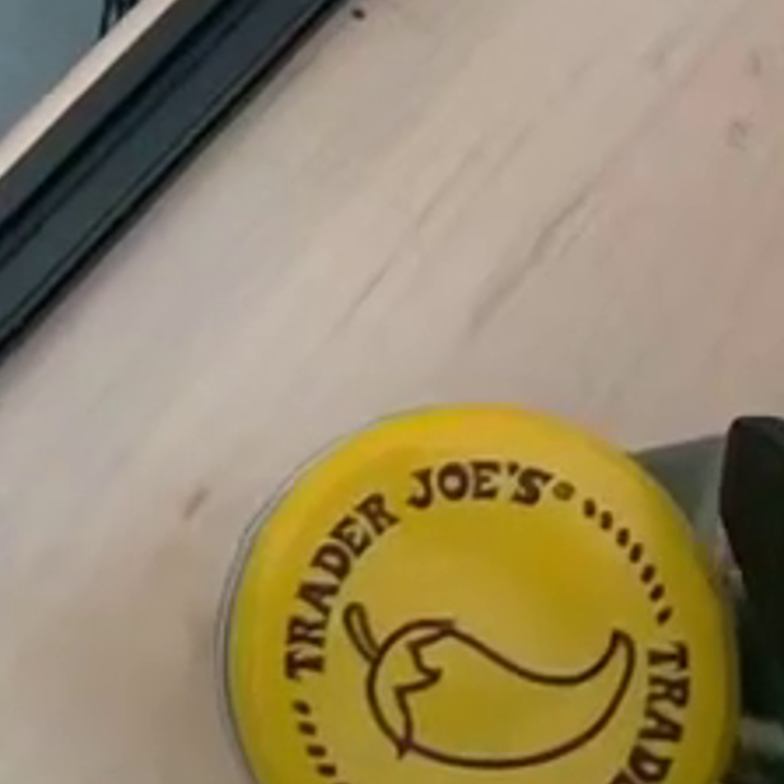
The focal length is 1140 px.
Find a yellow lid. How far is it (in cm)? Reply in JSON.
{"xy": [474, 631], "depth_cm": 10.1}
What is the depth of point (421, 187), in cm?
22.1
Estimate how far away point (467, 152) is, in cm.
22.3
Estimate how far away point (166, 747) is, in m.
0.199
